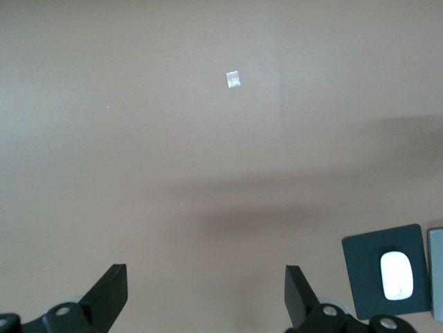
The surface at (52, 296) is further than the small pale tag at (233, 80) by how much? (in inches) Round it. 6 inches.
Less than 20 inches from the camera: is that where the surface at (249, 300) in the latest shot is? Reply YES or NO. NO.
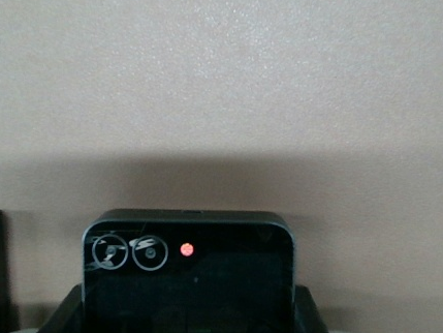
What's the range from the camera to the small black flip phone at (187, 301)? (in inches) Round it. 5 inches.
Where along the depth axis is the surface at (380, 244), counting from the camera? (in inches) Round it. 6 inches.
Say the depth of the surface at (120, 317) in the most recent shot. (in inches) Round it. 5 inches.
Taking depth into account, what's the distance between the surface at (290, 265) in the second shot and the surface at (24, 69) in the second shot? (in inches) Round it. 5 inches.
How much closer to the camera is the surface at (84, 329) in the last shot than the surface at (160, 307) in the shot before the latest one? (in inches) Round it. 21 inches.
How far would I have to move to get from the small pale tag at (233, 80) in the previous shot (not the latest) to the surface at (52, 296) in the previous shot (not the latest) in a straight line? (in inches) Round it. 28 inches.
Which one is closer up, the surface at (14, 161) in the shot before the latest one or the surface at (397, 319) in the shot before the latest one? The surface at (397, 319) in the shot before the latest one.
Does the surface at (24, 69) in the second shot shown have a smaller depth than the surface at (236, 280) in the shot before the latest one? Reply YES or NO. YES.
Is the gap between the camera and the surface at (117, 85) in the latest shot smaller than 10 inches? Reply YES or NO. YES.
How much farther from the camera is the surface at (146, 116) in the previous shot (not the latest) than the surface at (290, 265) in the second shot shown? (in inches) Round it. 18 inches.
